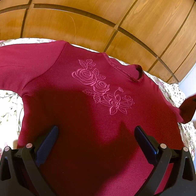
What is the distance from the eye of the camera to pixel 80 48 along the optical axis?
21.7 cm

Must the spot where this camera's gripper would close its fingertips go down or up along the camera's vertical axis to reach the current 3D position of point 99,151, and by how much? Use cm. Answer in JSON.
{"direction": "down", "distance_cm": 2.7}

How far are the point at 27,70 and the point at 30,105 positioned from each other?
6.0cm

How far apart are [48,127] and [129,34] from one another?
0.467 metres

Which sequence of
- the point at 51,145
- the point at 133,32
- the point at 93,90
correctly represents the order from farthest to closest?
the point at 133,32 → the point at 93,90 → the point at 51,145

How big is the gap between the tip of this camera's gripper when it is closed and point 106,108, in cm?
3.1

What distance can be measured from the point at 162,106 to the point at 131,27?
0.360 meters

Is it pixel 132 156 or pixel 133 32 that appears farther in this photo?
pixel 133 32

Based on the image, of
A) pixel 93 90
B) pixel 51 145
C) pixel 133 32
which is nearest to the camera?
pixel 51 145

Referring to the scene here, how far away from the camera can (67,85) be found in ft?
0.448

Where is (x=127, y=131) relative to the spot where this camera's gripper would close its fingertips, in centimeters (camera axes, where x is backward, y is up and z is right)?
(-0.6, -1.4, 4.8)

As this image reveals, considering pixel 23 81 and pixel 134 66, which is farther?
pixel 134 66

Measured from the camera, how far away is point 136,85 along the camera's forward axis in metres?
0.234

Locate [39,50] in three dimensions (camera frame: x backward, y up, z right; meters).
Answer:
(-0.145, 0.098, -0.118)

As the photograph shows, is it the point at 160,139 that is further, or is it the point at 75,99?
the point at 160,139

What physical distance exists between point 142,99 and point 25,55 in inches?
10.68

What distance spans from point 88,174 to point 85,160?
0.059 ft

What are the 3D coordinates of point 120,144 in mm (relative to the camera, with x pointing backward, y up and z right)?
(-118, -65, 32)

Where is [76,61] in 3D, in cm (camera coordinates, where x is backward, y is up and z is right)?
(-17.9, 7.6, -4.3)

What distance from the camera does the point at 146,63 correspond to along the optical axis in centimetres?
51.5

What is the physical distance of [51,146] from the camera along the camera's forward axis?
0.077 m

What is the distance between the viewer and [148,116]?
183 millimetres

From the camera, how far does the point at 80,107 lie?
12.6cm

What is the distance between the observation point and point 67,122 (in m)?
0.107

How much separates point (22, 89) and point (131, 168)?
18.9 centimetres

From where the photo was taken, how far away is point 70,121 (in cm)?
10.9

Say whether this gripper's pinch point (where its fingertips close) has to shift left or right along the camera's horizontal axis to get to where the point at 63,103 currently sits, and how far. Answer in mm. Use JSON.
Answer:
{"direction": "left", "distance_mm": 43}
